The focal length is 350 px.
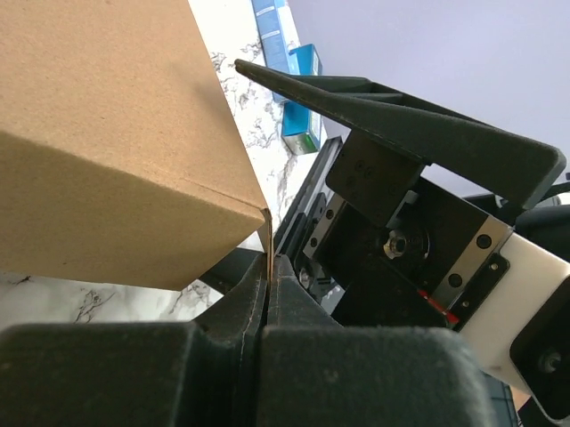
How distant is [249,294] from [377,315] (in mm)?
90

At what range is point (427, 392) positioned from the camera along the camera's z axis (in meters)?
0.03

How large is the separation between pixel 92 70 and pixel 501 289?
0.17 meters

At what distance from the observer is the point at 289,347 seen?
0.106ft

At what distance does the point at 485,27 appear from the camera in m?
0.57

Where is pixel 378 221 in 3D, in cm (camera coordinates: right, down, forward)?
(4.5, 0.2, 17.2)

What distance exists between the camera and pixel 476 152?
0.413 ft

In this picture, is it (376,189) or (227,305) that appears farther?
(376,189)

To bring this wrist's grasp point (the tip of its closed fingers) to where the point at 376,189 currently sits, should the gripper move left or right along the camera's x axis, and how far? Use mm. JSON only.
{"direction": "right", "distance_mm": 51}

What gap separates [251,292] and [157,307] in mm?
176

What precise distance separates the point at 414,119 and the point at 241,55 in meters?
0.34

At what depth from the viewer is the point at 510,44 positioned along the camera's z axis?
0.57 metres

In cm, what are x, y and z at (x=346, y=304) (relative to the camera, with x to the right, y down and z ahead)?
(3.0, 4.5, 18.0)

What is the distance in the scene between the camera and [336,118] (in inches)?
5.39

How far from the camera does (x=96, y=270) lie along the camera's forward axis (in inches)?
4.65

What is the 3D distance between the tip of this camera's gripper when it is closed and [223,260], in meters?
0.04

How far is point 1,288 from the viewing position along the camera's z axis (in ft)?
0.54

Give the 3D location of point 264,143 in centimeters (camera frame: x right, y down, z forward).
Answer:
(-2.9, -9.4, 44.1)

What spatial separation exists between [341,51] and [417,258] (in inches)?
23.23

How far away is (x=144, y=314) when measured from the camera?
0.24m

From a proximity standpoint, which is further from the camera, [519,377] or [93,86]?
[519,377]

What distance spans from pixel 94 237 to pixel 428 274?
0.14 m

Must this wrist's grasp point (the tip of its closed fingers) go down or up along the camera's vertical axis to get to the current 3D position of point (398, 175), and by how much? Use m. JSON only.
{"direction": "up", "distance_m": 0.039}

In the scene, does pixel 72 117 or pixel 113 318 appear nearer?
pixel 72 117

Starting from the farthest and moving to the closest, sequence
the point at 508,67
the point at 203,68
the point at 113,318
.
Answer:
the point at 508,67 → the point at 113,318 → the point at 203,68

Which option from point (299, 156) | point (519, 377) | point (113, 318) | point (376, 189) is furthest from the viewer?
point (299, 156)

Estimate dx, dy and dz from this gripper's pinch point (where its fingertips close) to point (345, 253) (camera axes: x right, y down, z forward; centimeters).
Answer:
(4.0, 0.3, 5.6)
